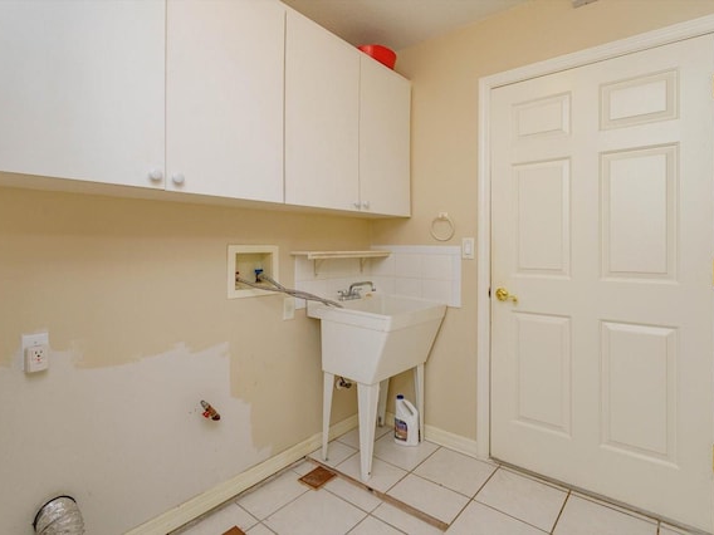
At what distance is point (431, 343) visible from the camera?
7.41ft

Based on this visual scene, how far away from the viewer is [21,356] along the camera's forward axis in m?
1.29

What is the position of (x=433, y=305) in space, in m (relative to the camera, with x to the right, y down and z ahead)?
(0.44, 0.22, 2.23)

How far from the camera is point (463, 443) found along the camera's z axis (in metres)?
2.20

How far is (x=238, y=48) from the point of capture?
1.45m

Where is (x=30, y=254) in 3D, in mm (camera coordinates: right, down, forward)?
(-1066, -43, 1297)

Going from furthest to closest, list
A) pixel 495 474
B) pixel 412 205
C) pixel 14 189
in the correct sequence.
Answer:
pixel 412 205 → pixel 495 474 → pixel 14 189

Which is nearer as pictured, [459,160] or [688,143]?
[688,143]

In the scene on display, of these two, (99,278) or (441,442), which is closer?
(99,278)

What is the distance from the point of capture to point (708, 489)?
154cm

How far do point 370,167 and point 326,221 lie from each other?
1.43ft

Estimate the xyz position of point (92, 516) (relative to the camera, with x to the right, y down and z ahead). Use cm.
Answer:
(-96, 91, 144)

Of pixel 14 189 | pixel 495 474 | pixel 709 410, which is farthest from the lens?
pixel 495 474

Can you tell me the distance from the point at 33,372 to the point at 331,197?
4.21ft

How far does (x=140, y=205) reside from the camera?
154 cm

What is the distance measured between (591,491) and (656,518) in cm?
25

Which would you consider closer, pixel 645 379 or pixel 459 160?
pixel 645 379

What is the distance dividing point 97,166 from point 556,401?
83.4 inches

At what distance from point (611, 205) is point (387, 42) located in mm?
1555

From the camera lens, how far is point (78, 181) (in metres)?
1.13

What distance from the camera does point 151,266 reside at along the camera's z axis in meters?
1.58

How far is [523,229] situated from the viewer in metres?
1.97

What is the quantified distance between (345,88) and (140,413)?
1690 millimetres
